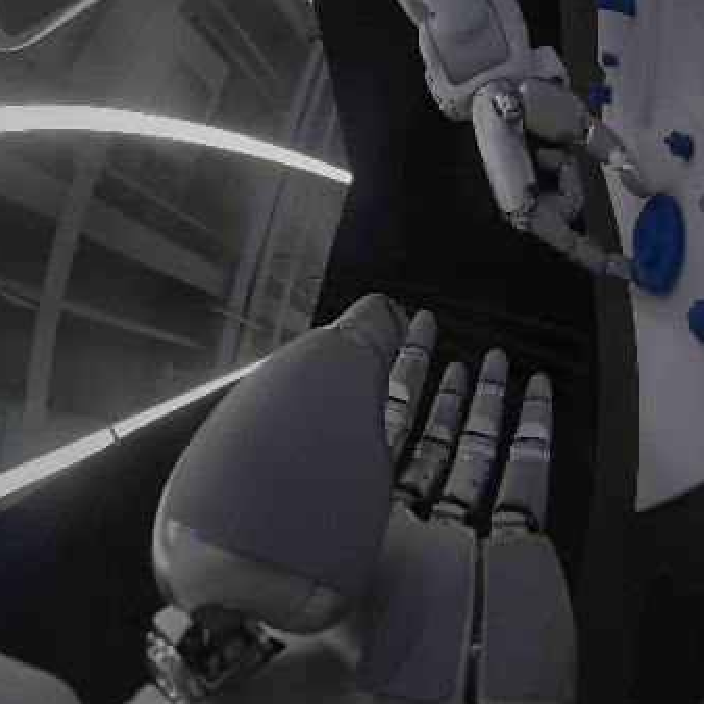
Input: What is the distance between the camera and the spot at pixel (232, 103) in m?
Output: Close to 1.85 meters.
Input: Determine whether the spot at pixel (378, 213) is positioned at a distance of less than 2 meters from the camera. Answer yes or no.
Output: Yes
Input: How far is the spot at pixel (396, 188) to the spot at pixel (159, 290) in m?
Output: It's about 1.79 meters.
